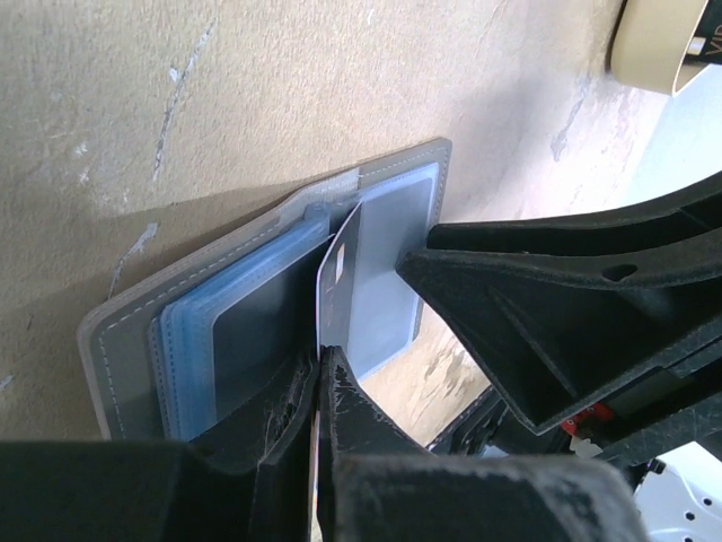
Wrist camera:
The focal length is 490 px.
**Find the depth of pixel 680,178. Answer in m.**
The camera is 0.621 m from pixel 680,178.

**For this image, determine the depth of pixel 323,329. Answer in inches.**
6.4 in or so.

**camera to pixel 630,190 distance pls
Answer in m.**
Roughly 0.640 m from the viewpoint.

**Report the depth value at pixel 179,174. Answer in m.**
Looks like 0.110 m.

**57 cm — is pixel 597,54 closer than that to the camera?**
Yes

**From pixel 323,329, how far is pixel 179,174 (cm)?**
approx 7.3 cm

